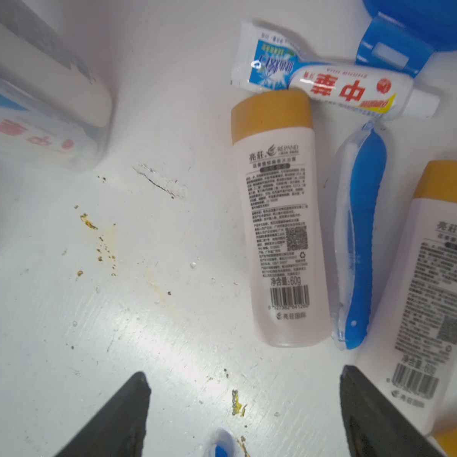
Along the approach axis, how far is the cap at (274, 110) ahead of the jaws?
3.1in more.
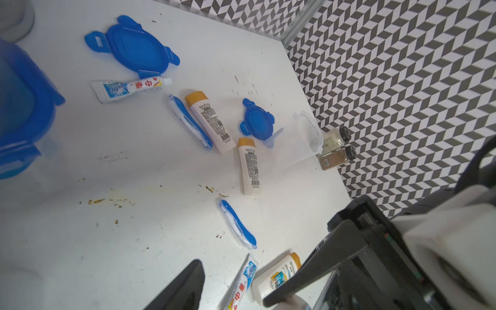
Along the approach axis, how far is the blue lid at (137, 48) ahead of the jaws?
11.3in more.
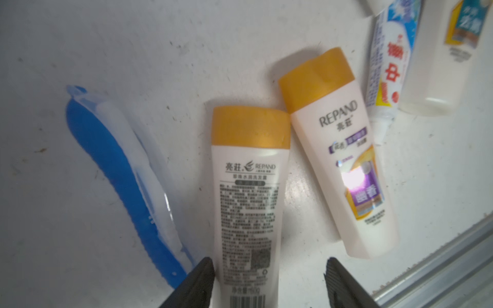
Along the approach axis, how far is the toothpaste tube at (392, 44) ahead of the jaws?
2.7in more.
